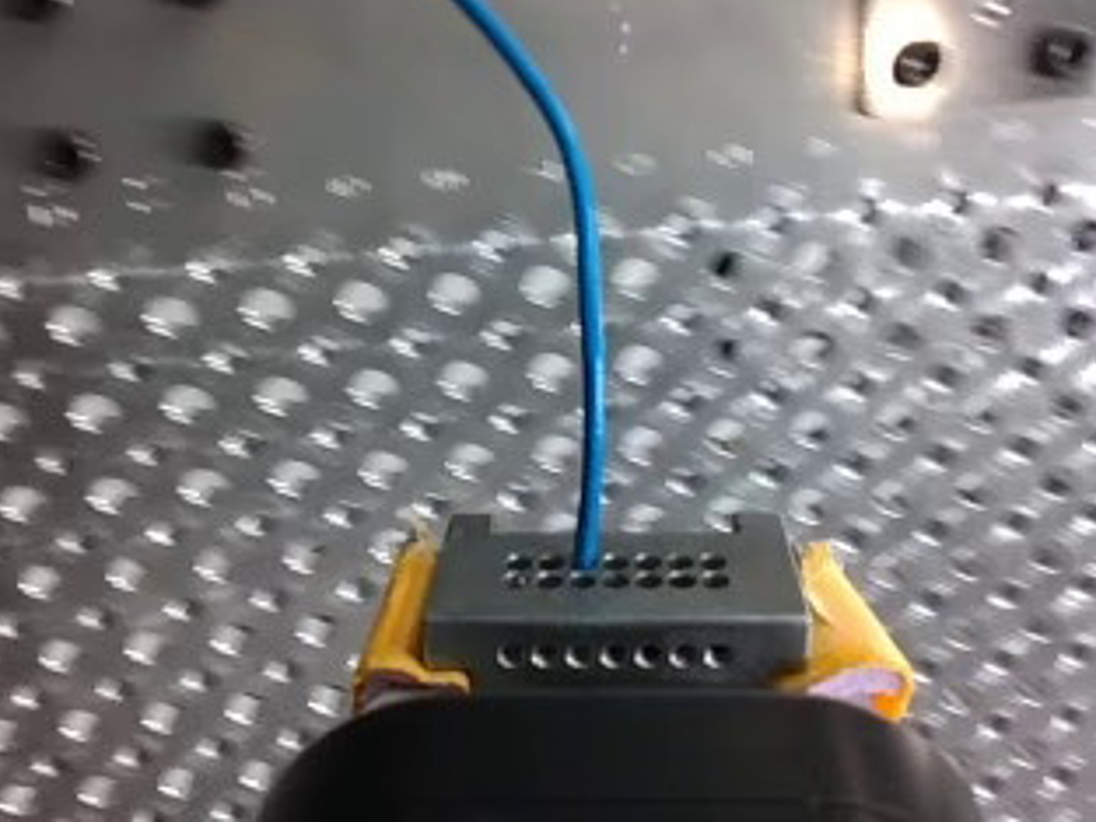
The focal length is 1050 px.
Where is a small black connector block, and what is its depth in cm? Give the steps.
Location: (688, 613)
Edge pixels: (428, 601), (803, 601)
Size in the image = 803 − 428 = 375 px
True size ≈ 4.1 cm
Depth = focal length × true size ÷ size in the image = 1050 × 4.1 ÷ 375 = 11.5 cm
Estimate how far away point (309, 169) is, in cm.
21.7
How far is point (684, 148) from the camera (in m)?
0.22
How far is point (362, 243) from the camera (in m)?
0.22
